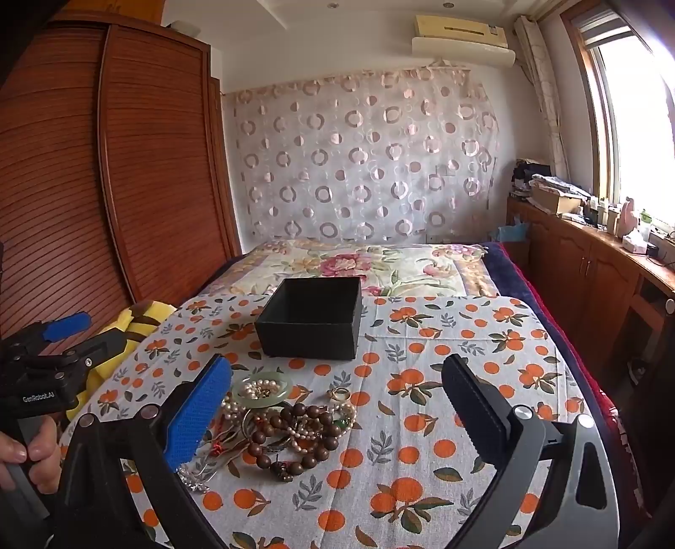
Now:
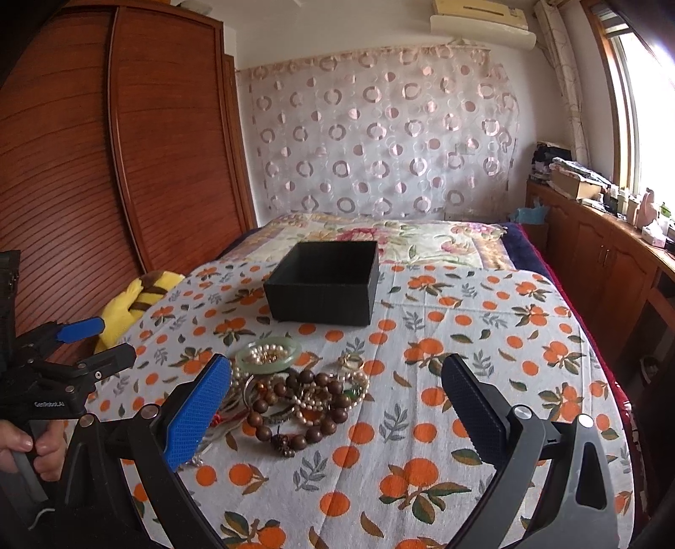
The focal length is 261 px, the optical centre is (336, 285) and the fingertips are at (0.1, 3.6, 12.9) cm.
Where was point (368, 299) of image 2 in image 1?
[352, 335]
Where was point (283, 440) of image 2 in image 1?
[281, 467]
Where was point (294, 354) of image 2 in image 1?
[286, 388]
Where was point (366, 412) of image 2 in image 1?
[355, 439]
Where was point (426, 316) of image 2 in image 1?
[407, 348]
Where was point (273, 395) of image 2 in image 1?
[269, 426]
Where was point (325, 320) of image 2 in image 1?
[313, 355]
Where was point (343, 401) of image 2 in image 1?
[333, 430]
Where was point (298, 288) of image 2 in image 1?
[288, 326]
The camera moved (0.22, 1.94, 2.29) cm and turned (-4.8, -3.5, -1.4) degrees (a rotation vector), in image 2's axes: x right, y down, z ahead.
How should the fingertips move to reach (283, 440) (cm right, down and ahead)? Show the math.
Match in image 1: (281, 467)
Lens distortion: too large to triangulate
Estimated depth ≈ 17.6 cm
Right of the camera ≈ -4.2 cm
Down from the camera ≈ 12.2 cm
Offset = (right, down, depth) - fingertips = (-4.2, 12.2, 17.6) - (0.1, 3.6, 12.9) = (-4.3, 8.6, 4.7) cm
Is that point where the fingertips would close? no
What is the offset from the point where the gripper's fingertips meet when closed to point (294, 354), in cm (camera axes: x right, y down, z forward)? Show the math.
Match in image 1: (286, 388)
Lens distortion: small
Without the rotation = (286, 388) rotated by (4.8, 3.5, 1.4) degrees = (301, 362)
Shift in y = 362 - 354 = 8 px, too small to triangulate
Estimated depth ≈ 24.3 cm
Right of the camera ≈ -4.0 cm
Down from the camera ≈ 6.7 cm
Offset = (right, down, depth) - fingertips = (-4.0, 6.7, 24.3) - (0.1, 3.6, 12.9) = (-4.1, 3.1, 11.4) cm
Is that point where the fingertips would close? no
